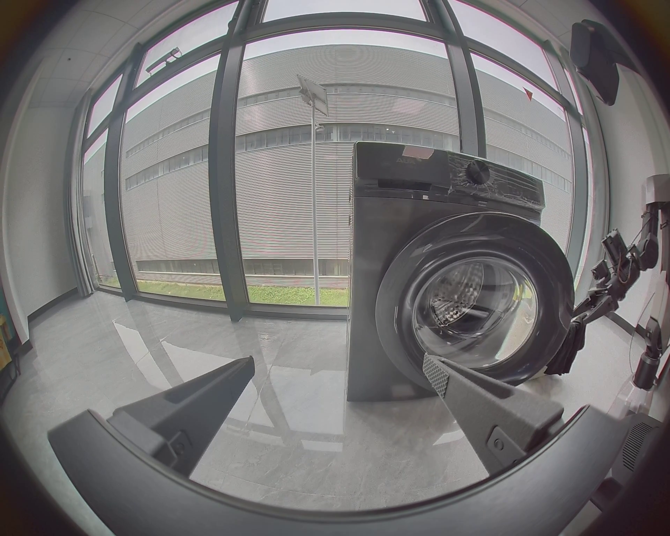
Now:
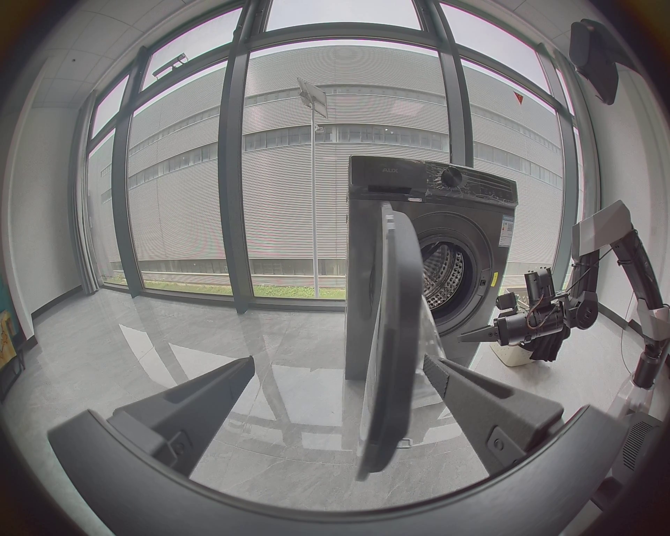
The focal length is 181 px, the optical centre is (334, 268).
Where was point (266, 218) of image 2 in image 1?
[265, 218]
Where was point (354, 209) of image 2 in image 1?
[359, 207]
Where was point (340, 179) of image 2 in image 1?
[341, 178]
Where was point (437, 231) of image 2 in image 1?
[459, 236]
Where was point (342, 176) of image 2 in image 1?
[343, 174]
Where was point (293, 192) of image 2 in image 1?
[291, 190]
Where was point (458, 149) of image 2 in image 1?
[469, 147]
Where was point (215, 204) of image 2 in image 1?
[208, 204]
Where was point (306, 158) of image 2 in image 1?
[305, 153]
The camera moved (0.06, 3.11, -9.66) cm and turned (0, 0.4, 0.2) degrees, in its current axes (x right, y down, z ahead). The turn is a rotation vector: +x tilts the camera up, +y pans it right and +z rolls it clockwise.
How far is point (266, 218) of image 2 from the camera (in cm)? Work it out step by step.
Same point in image 1: (265, 218)
Lens distortion: small
With the camera's turn undone = (265, 218) rotated by (0, -0.4, -0.2) degrees = (263, 218)
Parallax in x = 263 − 266 = -3 px, too small to triangulate
Estimated depth ≈ 114.6 cm
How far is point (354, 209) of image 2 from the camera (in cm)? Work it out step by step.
Same point in image 1: (359, 207)
Lens distortion: small
With the camera's turn undone = (359, 207) rotated by (0, -0.4, -0.2) degrees = (358, 207)
Parallax in x = 358 − 354 = 4 px, too small to triangulate
Estimated depth ≈ 47.8 cm
